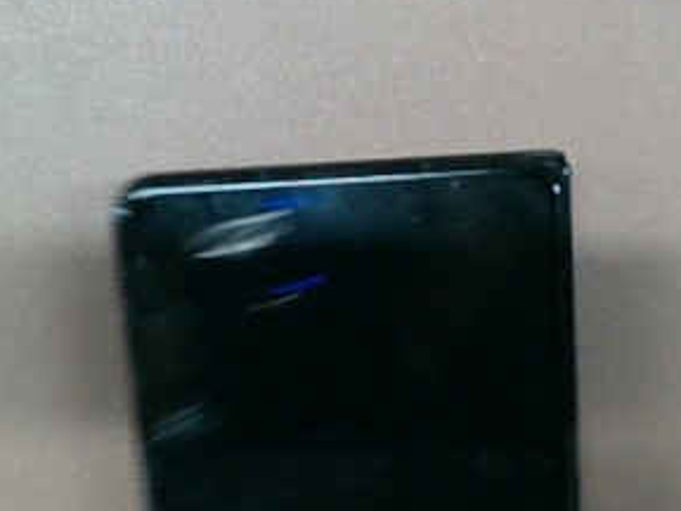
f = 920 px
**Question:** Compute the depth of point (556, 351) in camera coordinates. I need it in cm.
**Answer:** ~12.9 cm.

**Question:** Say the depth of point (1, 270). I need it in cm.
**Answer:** ~15.4 cm.

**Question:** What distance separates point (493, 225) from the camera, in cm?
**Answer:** ~12.7 cm.

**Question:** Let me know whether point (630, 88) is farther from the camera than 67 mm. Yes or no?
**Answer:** Yes.

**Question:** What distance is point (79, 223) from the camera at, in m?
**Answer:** ~0.154 m.

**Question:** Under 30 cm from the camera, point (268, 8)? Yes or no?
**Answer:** Yes.

